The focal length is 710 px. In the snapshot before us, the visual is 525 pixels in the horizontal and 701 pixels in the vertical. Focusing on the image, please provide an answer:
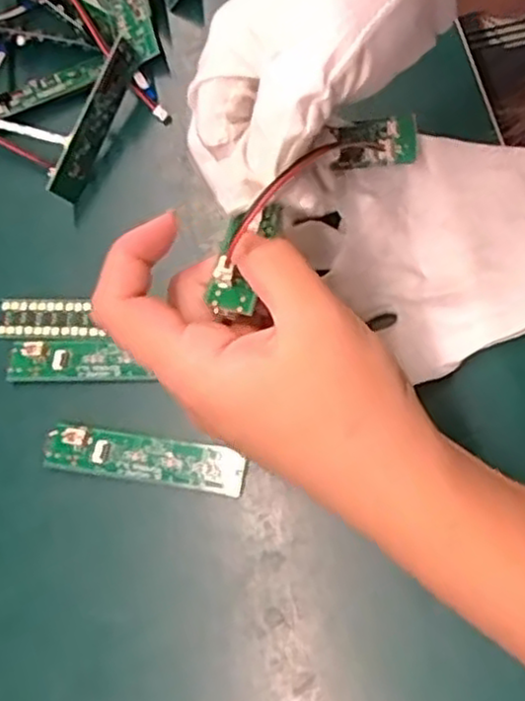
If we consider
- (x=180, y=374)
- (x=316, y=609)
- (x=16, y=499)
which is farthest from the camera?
(x=16, y=499)

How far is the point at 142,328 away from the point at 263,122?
7.7cm

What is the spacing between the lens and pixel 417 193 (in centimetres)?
31.1

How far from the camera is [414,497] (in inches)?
8.57

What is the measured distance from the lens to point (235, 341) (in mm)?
229

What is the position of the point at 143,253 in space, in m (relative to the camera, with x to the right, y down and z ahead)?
(-0.037, -0.034, 0.237)

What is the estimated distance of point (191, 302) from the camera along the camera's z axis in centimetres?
25.3

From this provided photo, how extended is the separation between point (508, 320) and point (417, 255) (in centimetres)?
4.9

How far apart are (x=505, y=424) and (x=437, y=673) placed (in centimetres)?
9.2

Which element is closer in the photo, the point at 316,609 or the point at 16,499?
the point at 316,609

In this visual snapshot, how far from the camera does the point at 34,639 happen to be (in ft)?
1.034

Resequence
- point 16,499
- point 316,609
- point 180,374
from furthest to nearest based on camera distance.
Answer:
point 16,499, point 316,609, point 180,374

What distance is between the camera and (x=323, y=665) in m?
0.289

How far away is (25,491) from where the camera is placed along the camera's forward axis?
0.330 meters

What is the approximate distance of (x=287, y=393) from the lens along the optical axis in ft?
0.716

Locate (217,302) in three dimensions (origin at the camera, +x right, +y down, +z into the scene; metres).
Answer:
(-0.014, -0.019, 0.250)

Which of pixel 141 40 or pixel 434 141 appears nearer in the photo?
pixel 434 141

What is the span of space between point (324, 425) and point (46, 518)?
6.09 inches

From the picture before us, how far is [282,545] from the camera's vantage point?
0.300 m

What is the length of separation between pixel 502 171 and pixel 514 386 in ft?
0.320

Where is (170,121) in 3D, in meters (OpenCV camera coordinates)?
(-0.045, -0.117, 0.353)

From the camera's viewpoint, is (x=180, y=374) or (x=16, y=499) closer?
(x=180, y=374)

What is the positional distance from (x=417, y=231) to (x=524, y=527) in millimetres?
140
